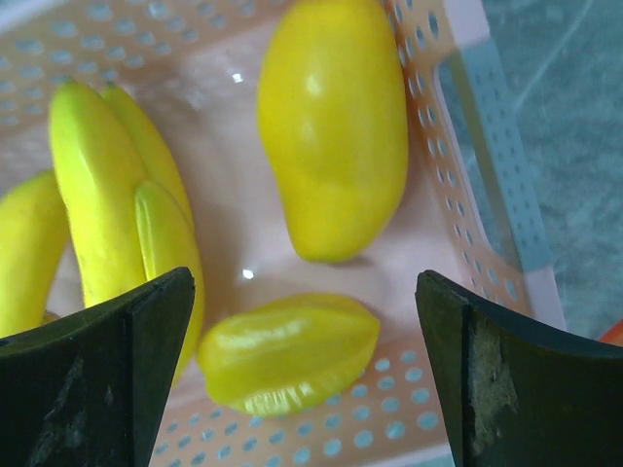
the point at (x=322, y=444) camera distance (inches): 6.9
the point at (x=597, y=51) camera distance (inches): 7.5
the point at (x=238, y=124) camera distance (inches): 8.1
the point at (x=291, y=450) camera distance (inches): 7.0
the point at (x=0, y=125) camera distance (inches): 7.8
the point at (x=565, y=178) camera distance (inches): 8.1
